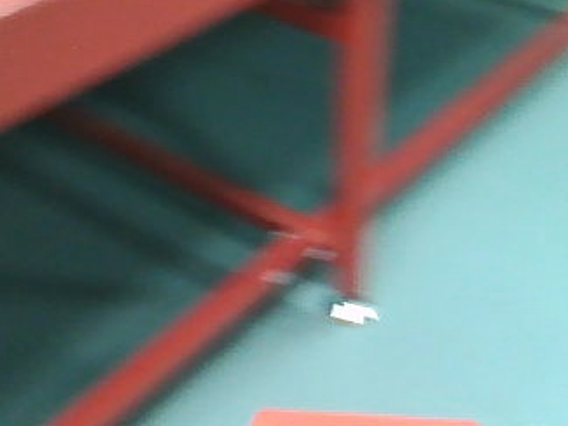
Looking at this photo, is the red legs seen at [360, 110] farther from the camera than point [25, 51]? Answer yes or no.

yes

Looking at this photo, is point [270, 360] farther from the camera than point [165, 182]? Answer yes or no.

no

Looking at this photo, is point [233, 96] farther from the camera than point [554, 220]? Answer yes or no.

yes

What's the range from the camera to point [266, 306]? I need it in meters.

about 1.55 m

So how far away from us is point [95, 377] in this picture? I need it in meters.

about 1.47 m

What's the straight distance from point [165, 182] over to the red legs seen at [360, 110]? I need it in meters.

about 0.73 m

